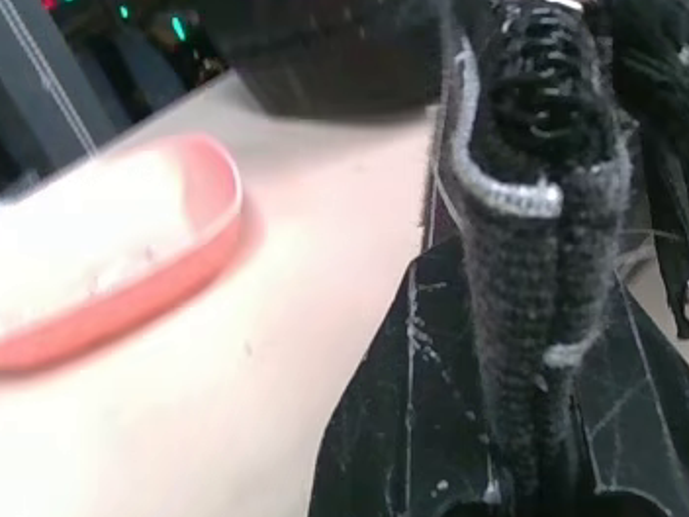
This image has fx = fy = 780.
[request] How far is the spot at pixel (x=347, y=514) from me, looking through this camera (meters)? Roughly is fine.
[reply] About 0.06 m.
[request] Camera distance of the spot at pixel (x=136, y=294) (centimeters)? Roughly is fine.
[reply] About 35 cm.
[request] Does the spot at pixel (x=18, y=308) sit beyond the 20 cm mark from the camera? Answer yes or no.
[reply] Yes.
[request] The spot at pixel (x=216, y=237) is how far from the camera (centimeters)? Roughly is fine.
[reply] About 36 cm.
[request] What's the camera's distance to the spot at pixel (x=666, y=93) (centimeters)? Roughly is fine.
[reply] About 8 cm.
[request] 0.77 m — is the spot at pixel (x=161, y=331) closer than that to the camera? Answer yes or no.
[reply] Yes.
